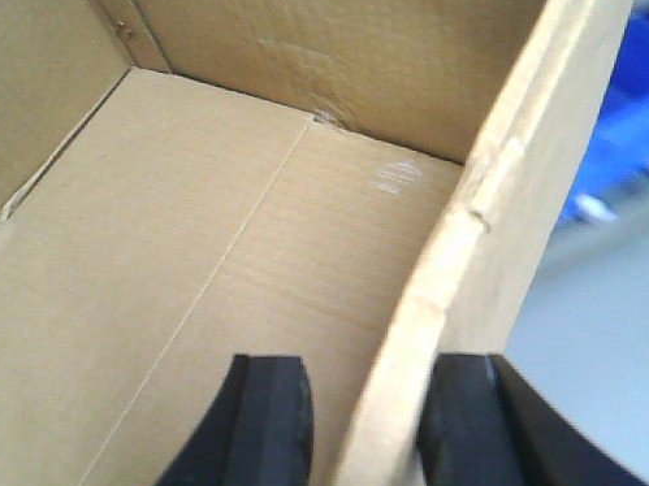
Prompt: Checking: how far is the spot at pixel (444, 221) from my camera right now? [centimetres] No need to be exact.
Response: Seen from the camera, the spot at pixel (444, 221) lies at a depth of 11 cm.

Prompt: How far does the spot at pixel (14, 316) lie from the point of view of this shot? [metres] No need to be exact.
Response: In this image, the depth of the spot at pixel (14, 316) is roughly 0.35 m.

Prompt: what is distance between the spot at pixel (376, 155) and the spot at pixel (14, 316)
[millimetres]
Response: Measured in 3D, the distance from the spot at pixel (376, 155) to the spot at pixel (14, 316) is 213 mm.

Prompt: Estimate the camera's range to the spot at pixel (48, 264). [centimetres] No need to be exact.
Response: Along the camera's viewing axis, the spot at pixel (48, 264) is 36 cm out.

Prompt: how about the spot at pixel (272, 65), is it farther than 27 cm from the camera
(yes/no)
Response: yes

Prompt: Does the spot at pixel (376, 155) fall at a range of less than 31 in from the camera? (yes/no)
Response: yes

